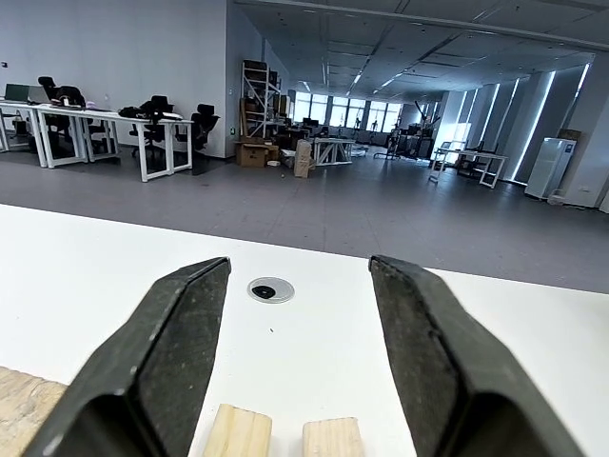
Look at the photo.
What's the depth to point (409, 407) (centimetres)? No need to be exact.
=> 7 cm
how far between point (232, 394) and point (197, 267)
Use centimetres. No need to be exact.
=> 17 cm
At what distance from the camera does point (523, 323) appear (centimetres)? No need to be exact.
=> 35 cm
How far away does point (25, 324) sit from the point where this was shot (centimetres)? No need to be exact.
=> 26 cm
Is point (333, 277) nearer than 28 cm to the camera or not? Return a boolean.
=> False
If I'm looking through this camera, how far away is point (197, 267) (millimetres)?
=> 86 mm
